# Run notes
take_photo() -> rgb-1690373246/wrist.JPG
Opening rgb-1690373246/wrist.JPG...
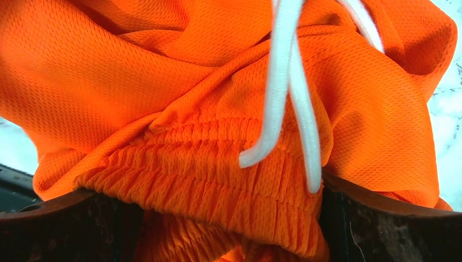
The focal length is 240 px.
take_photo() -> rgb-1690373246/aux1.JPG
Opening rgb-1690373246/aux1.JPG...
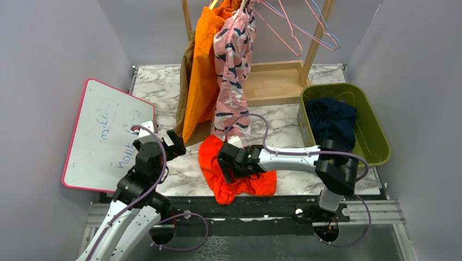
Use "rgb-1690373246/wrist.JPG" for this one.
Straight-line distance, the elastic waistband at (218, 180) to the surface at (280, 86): 4 centimeters.
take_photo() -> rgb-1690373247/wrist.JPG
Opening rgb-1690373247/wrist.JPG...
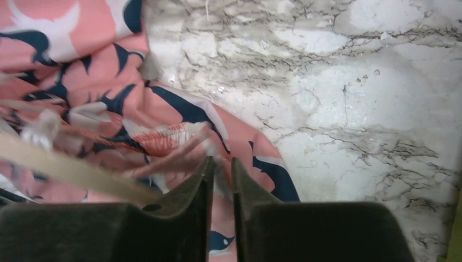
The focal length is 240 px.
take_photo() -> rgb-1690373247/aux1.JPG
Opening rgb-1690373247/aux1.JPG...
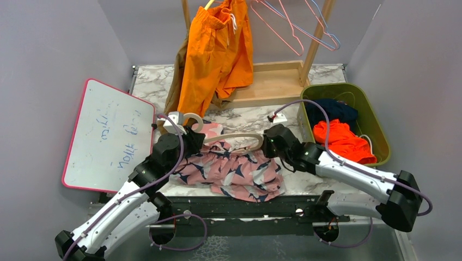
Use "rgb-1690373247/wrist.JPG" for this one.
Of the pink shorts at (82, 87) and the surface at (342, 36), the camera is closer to the surface at (342, 36).
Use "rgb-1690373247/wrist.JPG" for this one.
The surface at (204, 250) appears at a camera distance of 10 centimeters.
